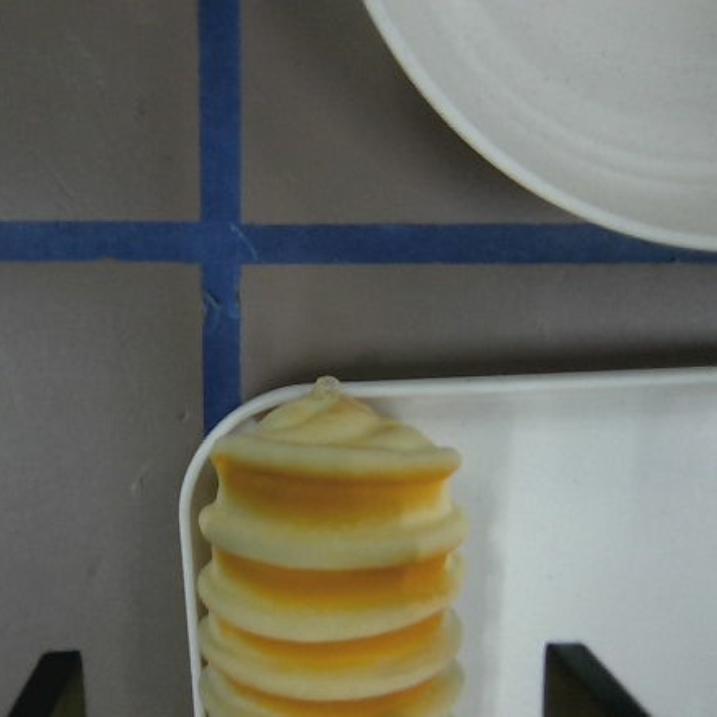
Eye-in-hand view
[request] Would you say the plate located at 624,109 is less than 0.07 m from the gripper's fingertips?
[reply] no
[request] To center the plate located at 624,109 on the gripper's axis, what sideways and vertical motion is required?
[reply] 0.075 m right, 0.121 m up
